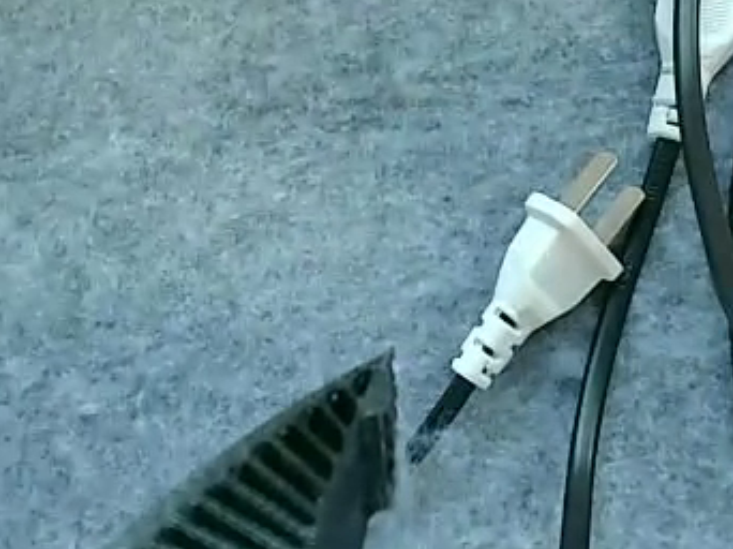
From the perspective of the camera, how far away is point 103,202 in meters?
0.260

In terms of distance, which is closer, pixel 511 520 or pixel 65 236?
pixel 511 520

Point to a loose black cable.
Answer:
[586,449]

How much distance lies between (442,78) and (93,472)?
0.423 feet

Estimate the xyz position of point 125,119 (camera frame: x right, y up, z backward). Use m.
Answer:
(-0.065, 0.042, -0.267)

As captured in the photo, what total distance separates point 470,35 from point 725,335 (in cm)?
10.1

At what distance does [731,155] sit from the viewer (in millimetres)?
227

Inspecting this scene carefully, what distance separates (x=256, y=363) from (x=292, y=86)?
2.97 inches

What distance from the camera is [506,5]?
0.825 feet

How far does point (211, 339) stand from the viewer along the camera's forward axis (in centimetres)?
23.9

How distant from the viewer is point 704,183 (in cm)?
20.5

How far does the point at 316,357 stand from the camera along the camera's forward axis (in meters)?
0.230

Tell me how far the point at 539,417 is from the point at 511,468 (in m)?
0.013

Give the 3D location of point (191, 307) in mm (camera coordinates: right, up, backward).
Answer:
(-43, -8, -243)

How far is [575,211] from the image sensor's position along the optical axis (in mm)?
220

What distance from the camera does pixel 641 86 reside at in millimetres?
236
